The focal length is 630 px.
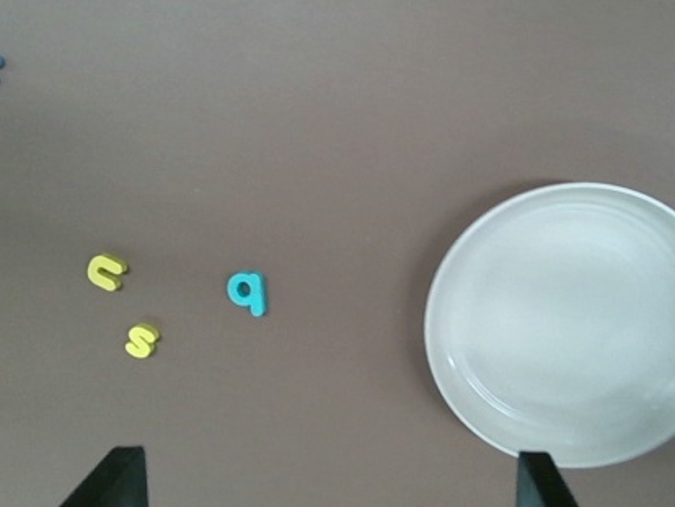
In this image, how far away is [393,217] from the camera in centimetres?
43.7

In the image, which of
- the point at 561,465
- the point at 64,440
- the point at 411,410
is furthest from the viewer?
the point at 64,440

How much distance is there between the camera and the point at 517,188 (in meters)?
0.417

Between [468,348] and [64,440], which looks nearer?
[468,348]

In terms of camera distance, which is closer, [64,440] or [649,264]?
[649,264]

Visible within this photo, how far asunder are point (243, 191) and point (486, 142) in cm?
17.2

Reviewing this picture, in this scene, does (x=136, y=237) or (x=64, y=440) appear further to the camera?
(x=64, y=440)

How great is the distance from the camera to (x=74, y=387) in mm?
512

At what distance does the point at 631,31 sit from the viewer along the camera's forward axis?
1.254 feet

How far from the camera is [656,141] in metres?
0.395

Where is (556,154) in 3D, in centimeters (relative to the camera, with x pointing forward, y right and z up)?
(40.8, 14.5, 6.6)

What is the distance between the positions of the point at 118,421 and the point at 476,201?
1.075 ft

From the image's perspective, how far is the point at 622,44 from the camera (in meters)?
0.385

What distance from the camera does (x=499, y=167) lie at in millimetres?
416

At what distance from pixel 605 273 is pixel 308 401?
234 millimetres

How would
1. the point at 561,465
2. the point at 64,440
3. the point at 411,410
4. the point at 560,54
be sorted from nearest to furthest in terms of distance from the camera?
the point at 560,54, the point at 561,465, the point at 411,410, the point at 64,440

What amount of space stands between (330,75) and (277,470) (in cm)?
30.1

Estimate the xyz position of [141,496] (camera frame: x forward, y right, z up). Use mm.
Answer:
(147, -44, -55)

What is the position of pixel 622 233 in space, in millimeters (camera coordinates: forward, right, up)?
(406, 189, 13)

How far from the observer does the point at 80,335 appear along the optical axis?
500mm

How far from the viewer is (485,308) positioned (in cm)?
43.4

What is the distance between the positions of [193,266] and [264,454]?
156mm

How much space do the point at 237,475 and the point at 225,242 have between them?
7.38 inches
